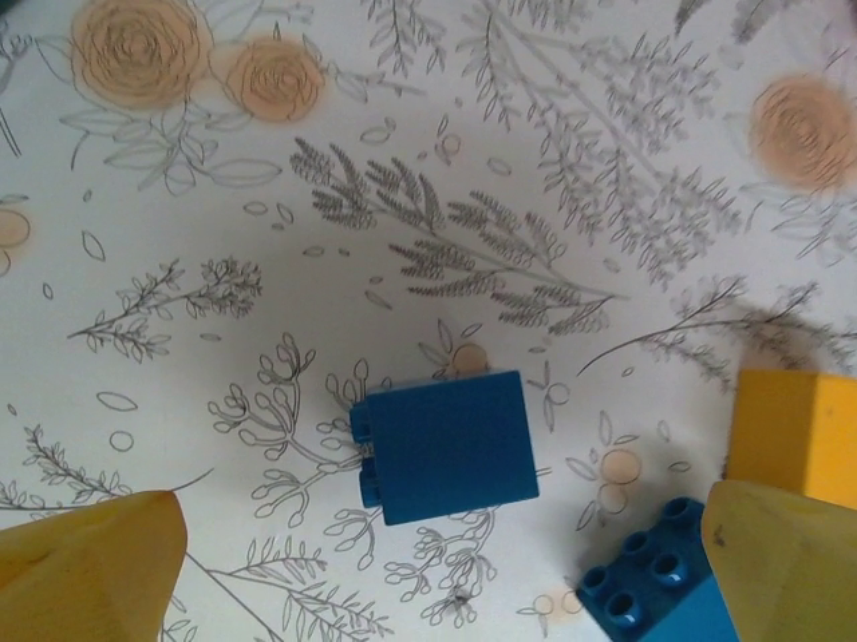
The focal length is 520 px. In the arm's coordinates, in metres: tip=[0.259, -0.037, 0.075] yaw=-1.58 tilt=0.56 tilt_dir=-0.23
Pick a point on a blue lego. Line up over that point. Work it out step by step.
Blue lego: at (450, 440)
Spot straight below the gripper: (423, 475)
Gap right in the picture ≈ 0.007 m
Gap up in the picture ≈ 0.009 m
Picture right, in the arm's axes = (cos(yaw), sin(yaw)) = (cos(-1.58), sin(-1.58)) = (-0.009, -1.000)
Picture up, in the arm's axes = (-sin(yaw), cos(yaw)) = (1.000, -0.009)
Move = gap right · picture right + gap up · picture up = 0.007 · (-0.009, -1.000) + 0.009 · (1.000, -0.009) = (0.009, -0.007) m
Goal = tip + move = (0.259, -0.037) + (0.009, -0.007) = (0.268, -0.044) m
Length of the move = √(0.009² + (-0.007)²) = 0.011 m
Lined up before the move (within 0.02 m)? 0.011 < 0.02, so yes
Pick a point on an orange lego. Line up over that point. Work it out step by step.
Orange lego: at (793, 442)
Spot straight below the gripper: (423, 475)
Gap right in the picture ≈ 0.102 m
Gap up in the picture ≈ 0.005 m
Picture right, in the arm's axes = (cos(yaw), sin(yaw)) = (cos(-1.58), sin(-1.58)) = (-0.009, -1.000)
Picture up, in the arm's axes = (-sin(yaw), cos(yaw)) = (1.000, -0.009)
Move = gap right · picture right + gap up · picture up = 0.102 · (-0.009, -1.000) + 0.005 · (1.000, -0.009) = (0.004, -0.102) m
Goal = tip + move = (0.259, -0.037) + (0.004, -0.102) = (0.263, -0.139) m
Length of the move = √(0.004² + (-0.102)²) = 0.102 m
Lined up before the move (within 0.02 m)? 0.102 ≥ 0.02, so no
